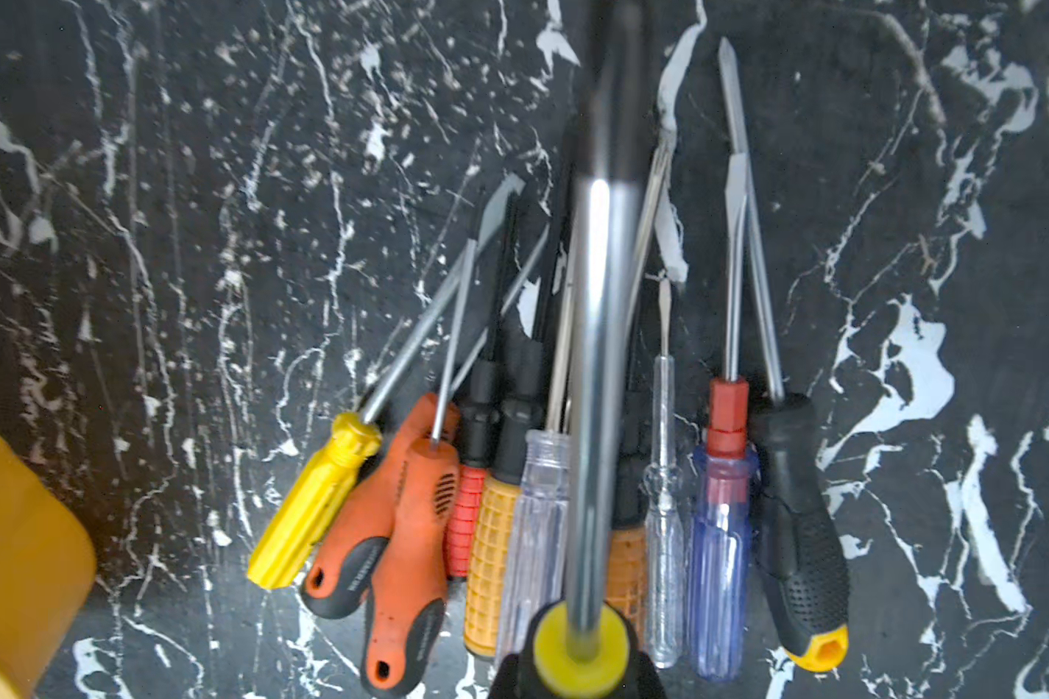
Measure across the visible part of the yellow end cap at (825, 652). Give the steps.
Physical span ~ 1.8 cm
Endpoints: (796, 663), (849, 644)
Apparent span = sqrt((849 - 796)**2 + (663 - 644)**2) = 56 px
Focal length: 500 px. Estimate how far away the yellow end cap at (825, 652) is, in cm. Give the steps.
Distance = focal length * physical span / apparent span = 500 * 1.8 / 56 = 16.1 cm
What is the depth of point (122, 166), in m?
0.17
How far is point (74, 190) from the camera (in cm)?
16.9
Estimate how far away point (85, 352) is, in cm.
18.3
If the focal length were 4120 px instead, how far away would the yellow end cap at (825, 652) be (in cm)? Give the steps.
Distance = focal length * physical span / apparent span = 4120 * 1.8 / 56 = 132.4 cm
